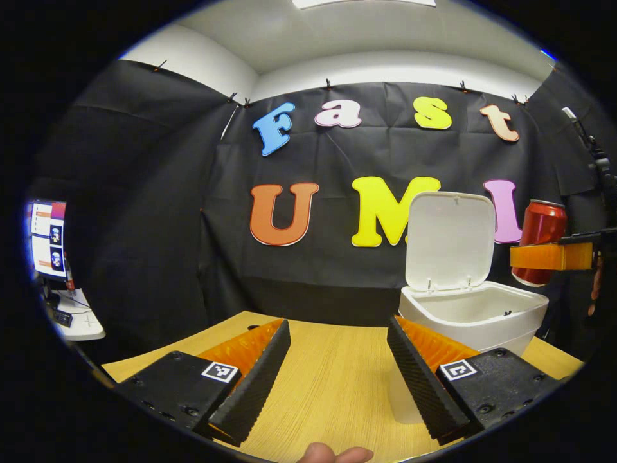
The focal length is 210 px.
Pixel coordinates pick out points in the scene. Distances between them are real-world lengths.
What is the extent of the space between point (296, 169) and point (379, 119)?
44.8 cm

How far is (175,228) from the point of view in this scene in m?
0.725

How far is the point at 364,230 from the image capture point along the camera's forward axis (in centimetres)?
70.7

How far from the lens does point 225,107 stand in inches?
35.39

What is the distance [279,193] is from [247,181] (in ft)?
0.619

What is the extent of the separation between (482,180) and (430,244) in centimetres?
60.2

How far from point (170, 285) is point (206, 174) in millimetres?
578

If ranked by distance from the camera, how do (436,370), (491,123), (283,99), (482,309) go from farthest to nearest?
(283,99)
(491,123)
(482,309)
(436,370)

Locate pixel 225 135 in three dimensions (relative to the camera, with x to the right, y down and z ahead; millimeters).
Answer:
(-459, -566, 913)

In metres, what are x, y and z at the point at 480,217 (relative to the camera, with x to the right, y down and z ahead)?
(0.299, -0.032, 0.268)

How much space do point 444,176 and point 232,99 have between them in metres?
1.223

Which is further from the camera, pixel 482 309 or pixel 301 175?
pixel 301 175

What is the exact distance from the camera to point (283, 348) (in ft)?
0.400

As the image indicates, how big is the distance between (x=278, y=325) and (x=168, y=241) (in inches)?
30.63

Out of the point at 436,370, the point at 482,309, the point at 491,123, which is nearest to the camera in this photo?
the point at 436,370

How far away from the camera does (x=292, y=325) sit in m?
0.643

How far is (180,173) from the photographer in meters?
0.738

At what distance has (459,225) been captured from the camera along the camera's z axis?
280 millimetres

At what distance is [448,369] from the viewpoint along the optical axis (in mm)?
53

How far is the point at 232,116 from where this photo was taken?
0.926 m

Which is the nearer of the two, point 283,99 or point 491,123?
point 491,123

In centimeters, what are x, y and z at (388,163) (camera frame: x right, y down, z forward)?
(30.2, -30.8, 71.6)

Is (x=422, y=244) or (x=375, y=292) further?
(x=375, y=292)
